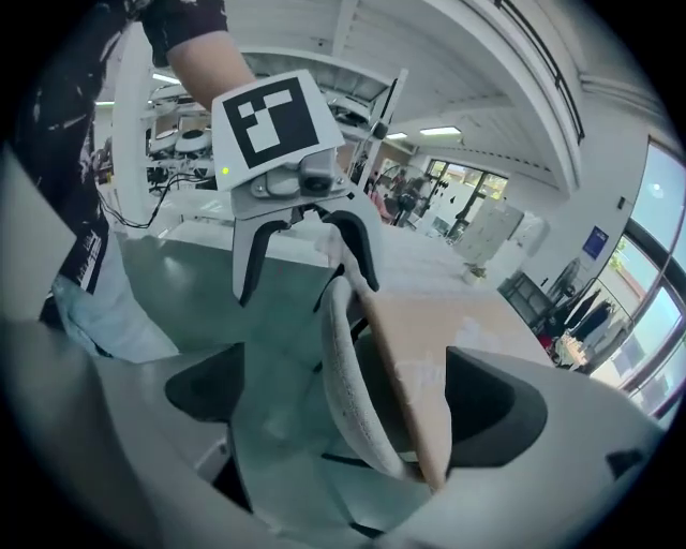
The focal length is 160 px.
Input: In this picture, how far from the camera is the point at column 262, row 225? Use inches.
Output: The camera is 5.4 inches from the point at column 262, row 225.
Input: Taking depth into account, what's the distance between the point at column 470, row 212 and the point at column 205, row 341? Use inches.
Output: Straight line: 222.0 inches.
Input: What's the camera depth reading for the point at column 219, row 316? Use inches.
Output: Looks like 35.1 inches.
Input: Depth reading at the point at column 470, row 212? Use inches.
Output: I'd say 145.2 inches.
Input: How far does the point at column 283, row 187 lie from the point of view of this shot? Use inches.
Output: 5.1 inches from the camera.
Input: Which is the more faraway one, the point at column 205, row 341 or the point at column 460, row 210?
Output: The point at column 460, row 210 is farther.
Input: Has the point at column 311, row 281 got more than 30 inches of space between it and the camera? (yes/no)
Output: Yes
Input: Q: distance between the point at column 460, row 210 and the point at column 219, row 316? Use inches.
Output: Estimated: 224.3 inches.
